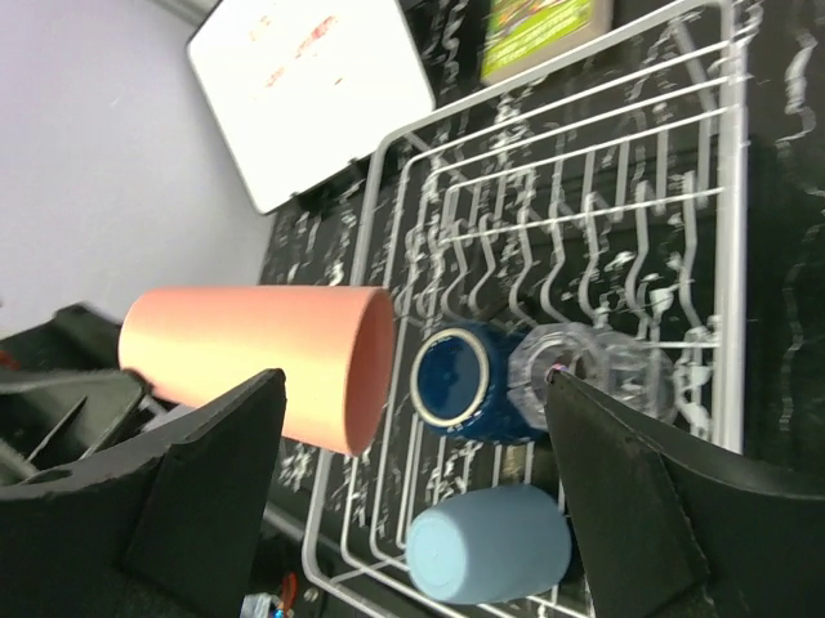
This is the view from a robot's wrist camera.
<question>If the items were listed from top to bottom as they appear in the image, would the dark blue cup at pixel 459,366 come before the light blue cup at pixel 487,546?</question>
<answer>yes</answer>
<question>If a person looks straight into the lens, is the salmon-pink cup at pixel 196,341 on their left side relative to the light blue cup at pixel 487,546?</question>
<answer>no</answer>
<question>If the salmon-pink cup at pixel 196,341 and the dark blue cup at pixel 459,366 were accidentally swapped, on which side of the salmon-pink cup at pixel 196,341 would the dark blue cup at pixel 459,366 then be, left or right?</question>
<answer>left</answer>
